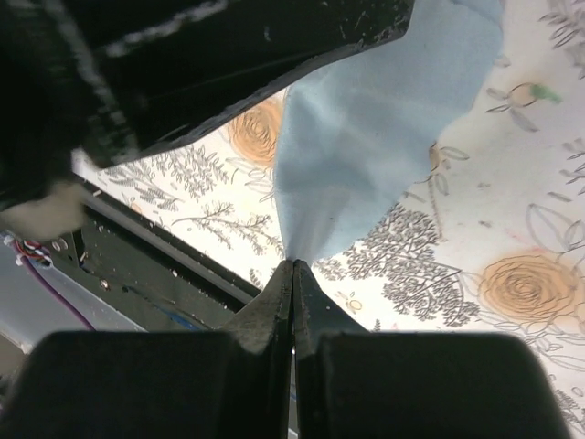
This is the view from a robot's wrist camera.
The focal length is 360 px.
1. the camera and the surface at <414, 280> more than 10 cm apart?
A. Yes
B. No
A
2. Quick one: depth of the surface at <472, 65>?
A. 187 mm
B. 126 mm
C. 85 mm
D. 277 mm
B
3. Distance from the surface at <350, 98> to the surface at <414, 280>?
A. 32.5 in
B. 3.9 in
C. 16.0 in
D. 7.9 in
B
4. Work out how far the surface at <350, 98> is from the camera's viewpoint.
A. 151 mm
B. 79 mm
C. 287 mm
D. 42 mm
A
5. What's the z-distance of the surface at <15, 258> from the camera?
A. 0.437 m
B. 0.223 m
A
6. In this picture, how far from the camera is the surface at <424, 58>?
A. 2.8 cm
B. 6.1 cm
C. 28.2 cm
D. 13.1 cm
D
